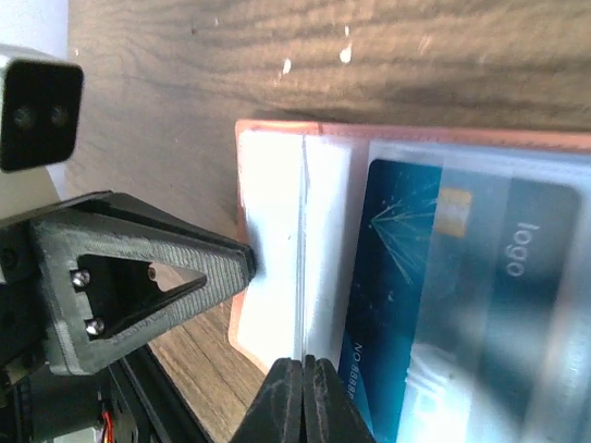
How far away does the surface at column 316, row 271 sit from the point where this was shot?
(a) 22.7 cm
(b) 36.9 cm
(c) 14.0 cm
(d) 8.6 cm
c
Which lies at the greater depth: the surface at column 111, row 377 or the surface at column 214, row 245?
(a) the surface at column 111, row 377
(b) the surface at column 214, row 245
a
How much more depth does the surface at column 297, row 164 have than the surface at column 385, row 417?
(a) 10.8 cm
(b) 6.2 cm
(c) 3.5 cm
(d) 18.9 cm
c
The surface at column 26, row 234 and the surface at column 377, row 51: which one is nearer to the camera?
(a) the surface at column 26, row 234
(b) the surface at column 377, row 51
b
